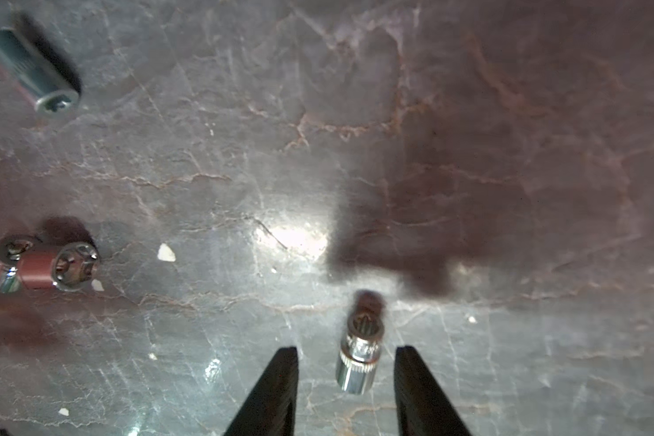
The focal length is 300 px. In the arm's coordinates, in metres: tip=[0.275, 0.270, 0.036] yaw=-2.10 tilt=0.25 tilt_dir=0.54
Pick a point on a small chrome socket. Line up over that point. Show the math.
Small chrome socket: at (357, 361)
Where the gripper would land: (351, 330)
Error right in the picture ≈ 0.003 m
Error up in the picture ≈ -0.009 m
Picture right, in the arm's axes = (cos(yaw), sin(yaw)) = (cos(-2.10), sin(-2.10)) = (-0.505, -0.863)
Picture up, in the arm's axes = (-sin(yaw), cos(yaw)) = (0.863, -0.505)
Move = error right · picture right + error up · picture up = 0.003 · (-0.505, -0.863) + (-0.009) · (0.863, -0.505) = (-0.009, 0.002) m
Target = tip + move = (0.275, 0.270) + (-0.009, 0.002) = (0.266, 0.272) m
Distance to move = √((-0.009)² + 0.002²) = 0.009 m
Already lined up (within 0.02 m)? 0.009 < 0.02, so yes
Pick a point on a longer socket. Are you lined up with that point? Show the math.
Longer socket: at (33, 69)
Where the gripper would land: (351, 330)
Error right in the picture ≈ -0.110 m
Error up in the picture ≈ 0.083 m
Picture right, in the arm's axes = (cos(yaw), sin(yaw)) = (cos(-2.10), sin(-2.10)) = (-0.505, -0.863)
Picture up, in the arm's axes = (-sin(yaw), cos(yaw)) = (0.863, -0.505)
Move = error right · picture right + error up · picture up = -0.110 · (-0.505, -0.863) + 0.083 · (0.863, -0.505) = (0.127, 0.053) m
Target = tip + move = (0.275, 0.270) + (0.127, 0.053) = (0.402, 0.323) m
Distance to move = √(0.127² + 0.053²) = 0.138 m
Lined up (within 0.02 m)? 0.138 ≥ 0.02, so no
